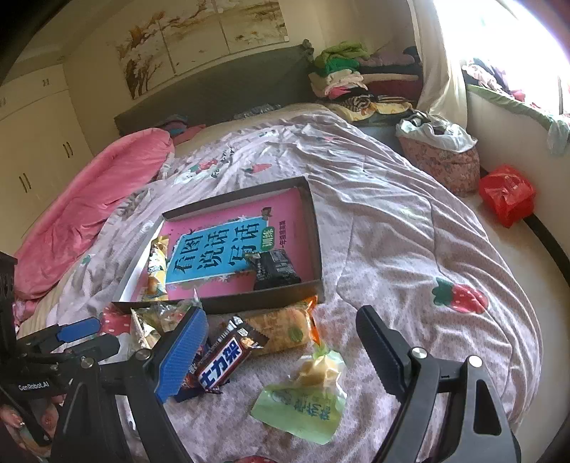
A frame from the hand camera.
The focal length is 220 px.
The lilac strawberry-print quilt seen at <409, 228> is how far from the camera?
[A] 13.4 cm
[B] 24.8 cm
[B]
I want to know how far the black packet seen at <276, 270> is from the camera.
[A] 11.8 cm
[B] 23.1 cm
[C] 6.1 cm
[B]
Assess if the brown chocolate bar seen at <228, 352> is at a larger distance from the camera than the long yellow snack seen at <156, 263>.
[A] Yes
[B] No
[B]
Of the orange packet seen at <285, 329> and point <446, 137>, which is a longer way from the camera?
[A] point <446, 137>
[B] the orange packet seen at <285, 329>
[A]
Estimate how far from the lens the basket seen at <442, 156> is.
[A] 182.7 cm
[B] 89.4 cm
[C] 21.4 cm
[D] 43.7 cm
[B]
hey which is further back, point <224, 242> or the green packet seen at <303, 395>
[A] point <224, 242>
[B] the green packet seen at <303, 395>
[A]
